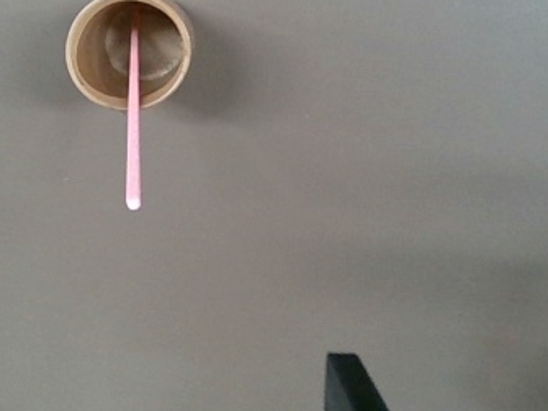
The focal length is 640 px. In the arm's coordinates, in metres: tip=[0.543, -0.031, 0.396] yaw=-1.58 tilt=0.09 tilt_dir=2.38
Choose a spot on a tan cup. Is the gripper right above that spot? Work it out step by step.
Tan cup: pixel (94, 56)
Spot straight below the gripper: (197, 123)
Error right in the image ≈ -0.076 m
Error up in the image ≈ 0.062 m
Image right, in the arm's axes = (cos(yaw), sin(yaw)) = (cos(-1.58), sin(-1.58)) = (-0.009, -1.000)
Image up, in the arm's axes = (-sin(yaw), cos(yaw)) = (1.000, -0.009)
Move = error right × image right + error up × image up = -0.076 × (-0.009, -1.000) + 0.062 × (1.000, -0.009) = (0.063, 0.075) m
Goal = tip + move = (0.543, -0.031) + (0.063, 0.075) = (0.606, 0.044) m
Length of the move = √(0.063² + 0.075²) = 0.098 m
Lined up (within 0.02 m)? 0.098 ≥ 0.02, so no
